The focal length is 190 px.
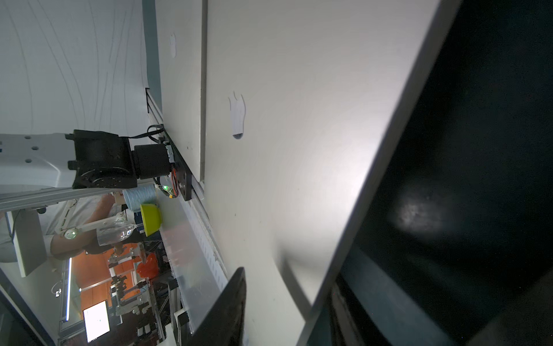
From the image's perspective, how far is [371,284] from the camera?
0.103 metres

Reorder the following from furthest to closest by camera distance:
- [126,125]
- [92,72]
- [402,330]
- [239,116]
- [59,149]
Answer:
[126,125] → [92,72] → [59,149] → [239,116] → [402,330]

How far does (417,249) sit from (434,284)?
14mm

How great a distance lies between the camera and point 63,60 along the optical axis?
0.441m

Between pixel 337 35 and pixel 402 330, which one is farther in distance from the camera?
pixel 402 330

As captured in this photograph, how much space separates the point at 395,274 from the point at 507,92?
7.8 centimetres

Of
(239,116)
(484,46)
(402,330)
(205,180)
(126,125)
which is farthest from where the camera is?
(126,125)

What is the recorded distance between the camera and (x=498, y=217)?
6.6 centimetres

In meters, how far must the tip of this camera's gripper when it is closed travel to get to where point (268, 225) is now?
0.032

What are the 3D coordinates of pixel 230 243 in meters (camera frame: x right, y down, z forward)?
(-0.046, 0.064, 0.182)

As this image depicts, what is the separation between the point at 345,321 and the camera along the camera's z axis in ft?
0.219

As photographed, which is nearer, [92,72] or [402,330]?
[402,330]

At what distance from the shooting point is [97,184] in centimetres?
30.5

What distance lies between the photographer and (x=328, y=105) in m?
0.071

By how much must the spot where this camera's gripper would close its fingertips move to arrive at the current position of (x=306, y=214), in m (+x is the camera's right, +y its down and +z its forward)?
(0.012, -0.031, -0.005)

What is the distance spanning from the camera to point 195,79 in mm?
186

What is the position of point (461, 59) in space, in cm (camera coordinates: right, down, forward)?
(6.0, -3.4, 6.4)

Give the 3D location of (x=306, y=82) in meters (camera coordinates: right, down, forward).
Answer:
(0.011, -0.033, 0.078)

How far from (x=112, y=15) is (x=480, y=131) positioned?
26.85 inches

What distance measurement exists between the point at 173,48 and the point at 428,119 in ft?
0.938

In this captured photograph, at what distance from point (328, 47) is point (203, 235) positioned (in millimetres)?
297

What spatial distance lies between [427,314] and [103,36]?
706mm

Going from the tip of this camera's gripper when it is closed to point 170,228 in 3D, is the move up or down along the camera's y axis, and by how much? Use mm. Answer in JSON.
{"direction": "down", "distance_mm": 96}

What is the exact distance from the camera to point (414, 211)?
0.273 feet

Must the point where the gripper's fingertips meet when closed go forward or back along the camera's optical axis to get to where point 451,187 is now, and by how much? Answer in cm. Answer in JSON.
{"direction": "back", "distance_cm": 2.1}

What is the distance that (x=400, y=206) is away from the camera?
0.282ft

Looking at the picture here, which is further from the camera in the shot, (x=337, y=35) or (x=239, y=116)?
(x=239, y=116)
